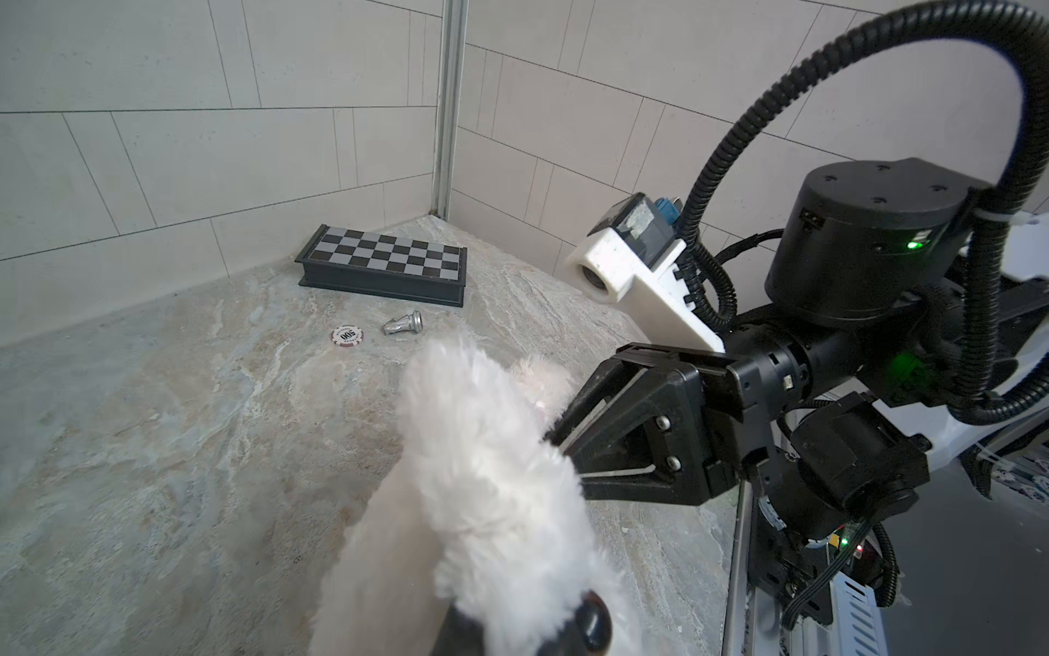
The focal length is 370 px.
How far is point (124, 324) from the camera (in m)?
0.435
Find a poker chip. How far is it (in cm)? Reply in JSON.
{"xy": [347, 335], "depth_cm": 49.3}
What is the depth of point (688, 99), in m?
0.559
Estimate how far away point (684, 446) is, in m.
0.183
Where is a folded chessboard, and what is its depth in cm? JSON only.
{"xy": [385, 267], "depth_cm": 56.6}
